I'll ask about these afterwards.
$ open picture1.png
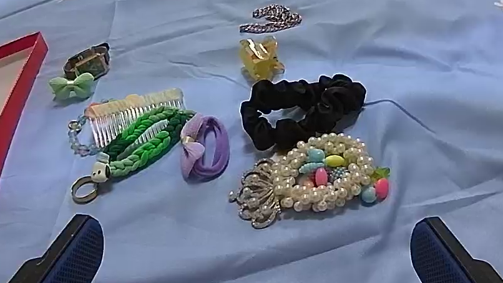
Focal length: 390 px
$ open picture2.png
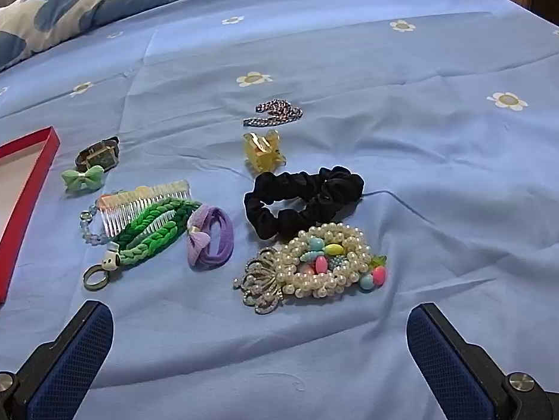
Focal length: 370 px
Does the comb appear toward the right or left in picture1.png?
left
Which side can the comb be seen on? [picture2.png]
left
